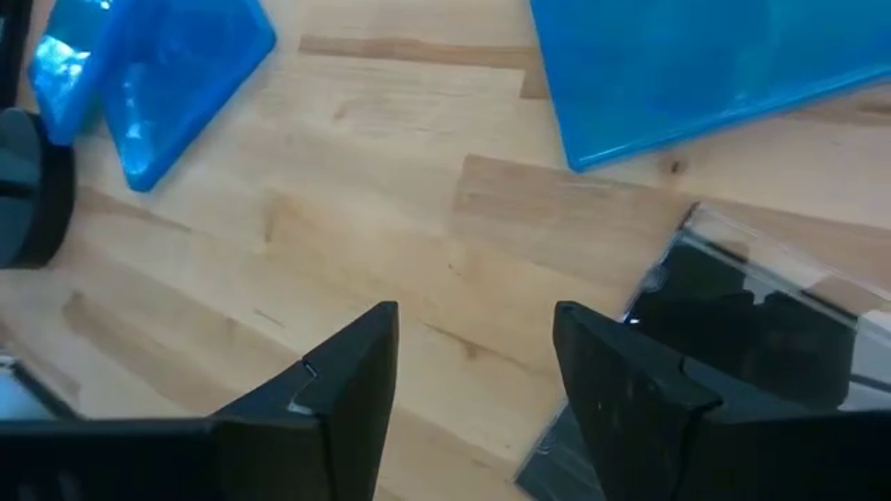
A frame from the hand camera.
Input: How far would my fingertips travel in a straight line to get to the dark jewel case seen at column 738, row 327?
[a] 21.2cm [b] 11.9cm [c] 3.7cm [d] 6.7cm
Output: b
